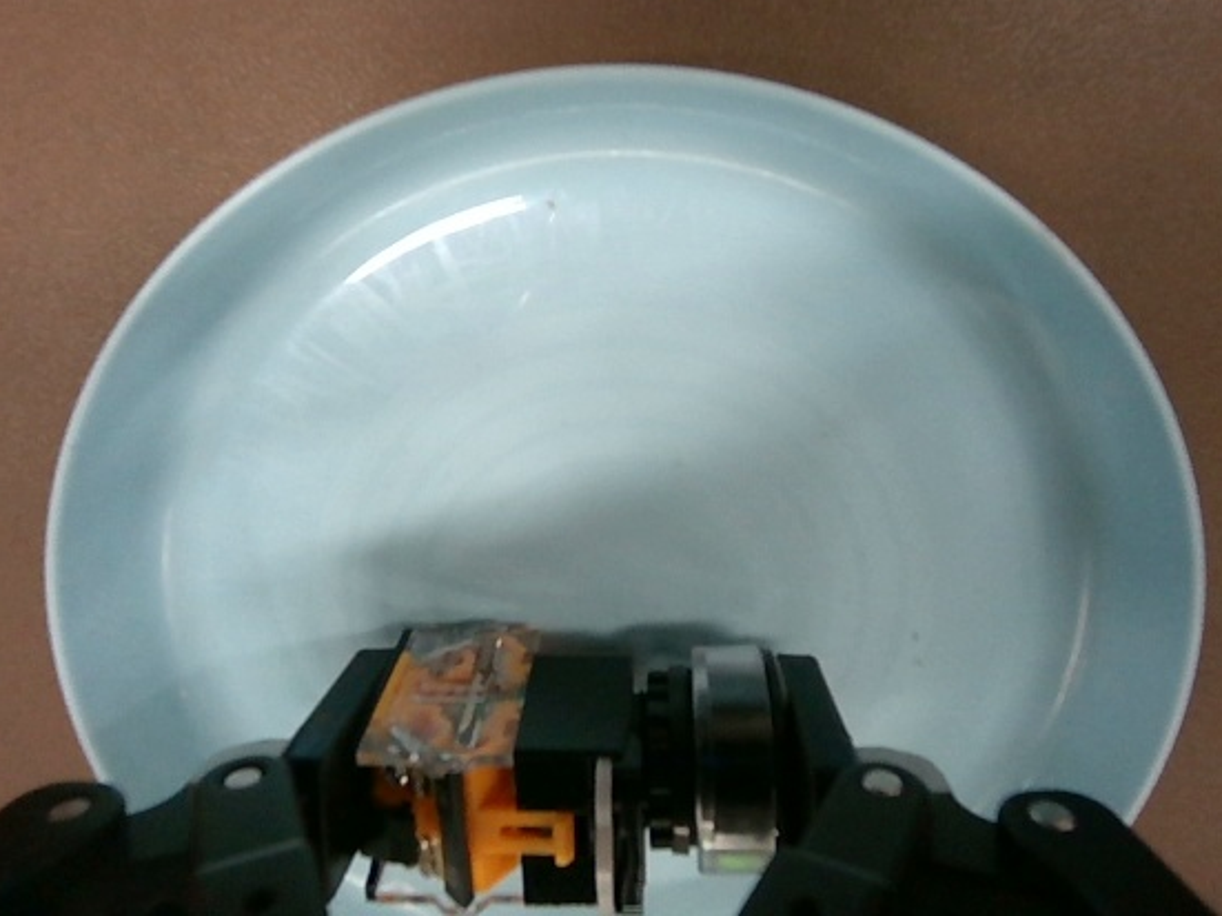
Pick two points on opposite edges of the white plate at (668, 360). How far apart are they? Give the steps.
Physical size: about 16.8 cm
Edge pixels: (68, 432), (1180, 444)
Size in the image = sqrt((1180 - 68)^2 + (444 - 432)^2) = 1112 px
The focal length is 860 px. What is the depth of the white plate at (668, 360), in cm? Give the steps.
Distance = focal length * physical size / size in the image = 860 * 16.8 / 1112 = 13.0 cm
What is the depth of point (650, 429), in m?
0.143
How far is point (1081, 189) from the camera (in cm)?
13.6
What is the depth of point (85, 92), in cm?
13.3
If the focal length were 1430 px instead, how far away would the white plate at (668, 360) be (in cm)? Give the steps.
Distance = focal length * physical size / size in the image = 1430 * 16.8 / 1112 = 21.6 cm
